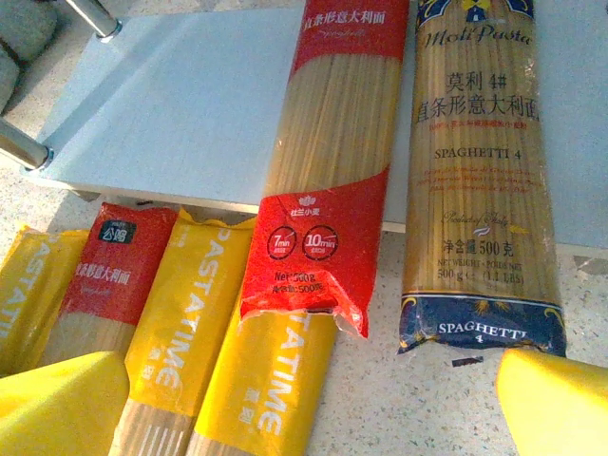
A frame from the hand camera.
Query: what is distance of the blue-ended pack at (470, 171) to the camera
Measure in cm.
Result: 20.7 centimetres.
Query: Which object, pixel (218, 295) or the red shelf pack at (328, 161), has more distance to the camera?
Result: Pixel (218, 295).
Query: camera to pixel (150, 127) longer than camera to pixel (341, 89)?
Result: Yes.
Query: depth from camera for pixel (52, 353)
Measure in cm.
Result: 30.6 centimetres.
Query: camera to pixel (85, 89) distance pls
Measure in cm.
Result: 36.5 centimetres.
Query: Check whether the distance from the camera to pixel (375, 110) exceeds 20 centimetres.
Result: Yes.
